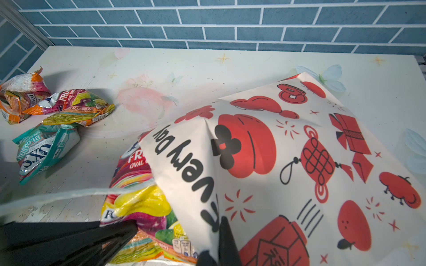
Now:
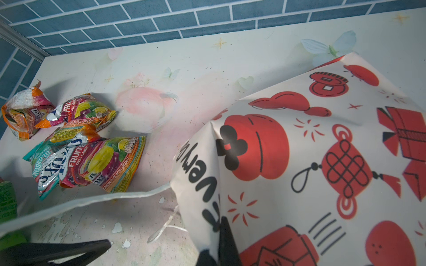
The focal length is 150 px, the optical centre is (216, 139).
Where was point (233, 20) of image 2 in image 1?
[237, 40]
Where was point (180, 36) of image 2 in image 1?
[186, 47]
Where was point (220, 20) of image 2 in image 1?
[225, 38]
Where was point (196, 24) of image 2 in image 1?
[202, 38]
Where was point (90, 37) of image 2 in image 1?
[99, 34]
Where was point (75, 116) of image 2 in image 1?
[72, 104]
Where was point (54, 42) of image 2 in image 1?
[61, 33]
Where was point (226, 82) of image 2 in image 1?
[225, 94]
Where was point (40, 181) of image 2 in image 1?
[23, 165]
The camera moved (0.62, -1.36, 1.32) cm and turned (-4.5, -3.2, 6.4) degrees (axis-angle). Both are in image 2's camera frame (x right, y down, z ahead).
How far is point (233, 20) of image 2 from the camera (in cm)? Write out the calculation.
Same point in image 1: (237, 40)
Lens distortion: small, but non-square pixels can throw off triangulation
Estimated depth ≈ 38.8 cm
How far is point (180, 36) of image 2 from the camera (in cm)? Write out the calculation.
Same point in image 1: (186, 47)
Lens distortion: small, but non-square pixels can throw off triangulation
Estimated depth ≈ 44.8 cm
